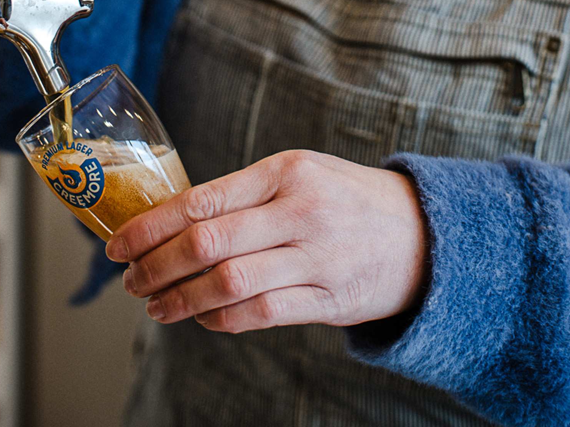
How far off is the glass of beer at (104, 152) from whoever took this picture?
Approximately 20.0 inches.

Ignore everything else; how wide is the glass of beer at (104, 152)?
Approximately 2.4 inches.

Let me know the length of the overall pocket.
Approximately 8.8 inches.

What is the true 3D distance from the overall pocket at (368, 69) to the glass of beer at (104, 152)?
Approximately 8.0 inches.

